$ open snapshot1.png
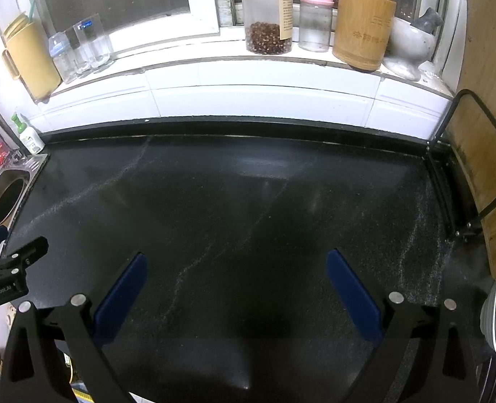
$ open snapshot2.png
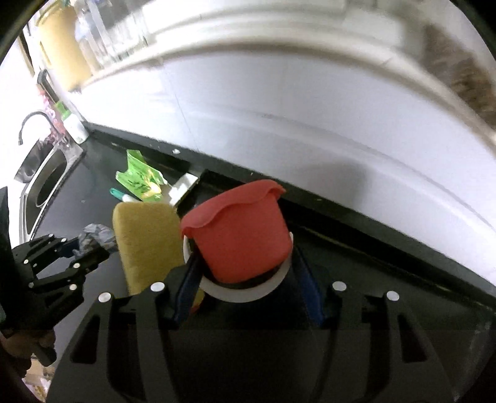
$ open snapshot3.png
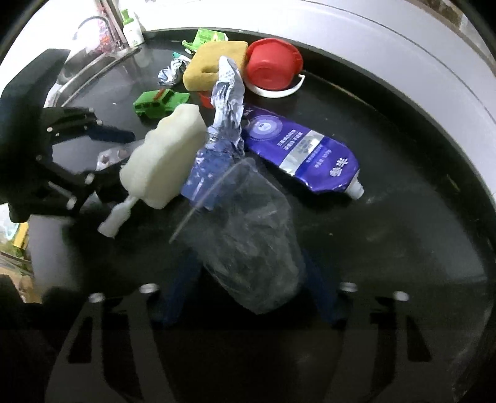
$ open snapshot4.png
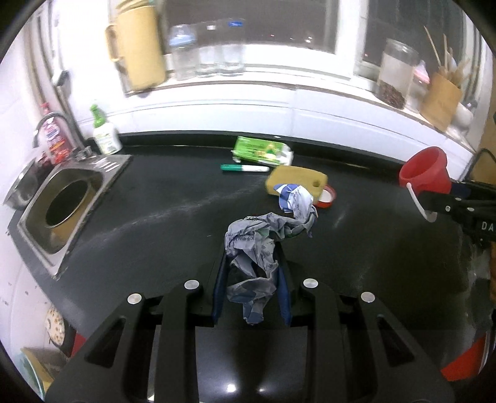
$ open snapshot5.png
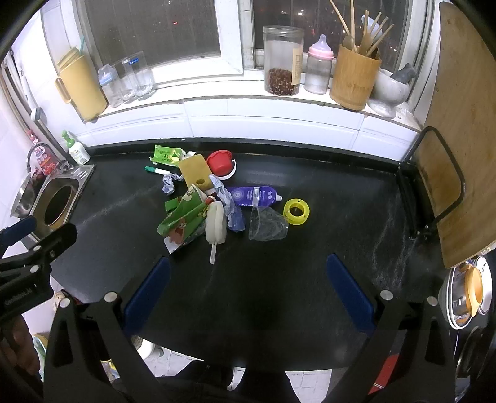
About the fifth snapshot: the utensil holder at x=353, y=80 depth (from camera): 11.4 inches
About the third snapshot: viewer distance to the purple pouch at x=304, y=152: 5.5 inches
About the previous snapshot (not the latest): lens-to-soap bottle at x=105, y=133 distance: 17.1 inches
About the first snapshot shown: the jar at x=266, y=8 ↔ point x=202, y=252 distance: 15.7 inches
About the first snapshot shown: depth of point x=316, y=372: 8.9 inches
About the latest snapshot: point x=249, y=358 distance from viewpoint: 10.6 inches
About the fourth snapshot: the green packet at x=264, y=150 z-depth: 16.0 inches
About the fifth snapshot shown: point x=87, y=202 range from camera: 18.3 inches
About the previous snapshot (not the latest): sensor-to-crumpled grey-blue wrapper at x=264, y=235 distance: 4.2 inches
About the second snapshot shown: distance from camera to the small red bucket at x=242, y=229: 3.9 inches
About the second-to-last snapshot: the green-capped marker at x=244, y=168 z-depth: 15.7 inches
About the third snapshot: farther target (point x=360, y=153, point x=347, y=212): point x=360, y=153
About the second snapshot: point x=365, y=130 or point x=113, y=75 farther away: point x=113, y=75
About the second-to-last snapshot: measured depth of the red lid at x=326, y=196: 13.5 inches
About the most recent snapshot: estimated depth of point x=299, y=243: 15.1 inches
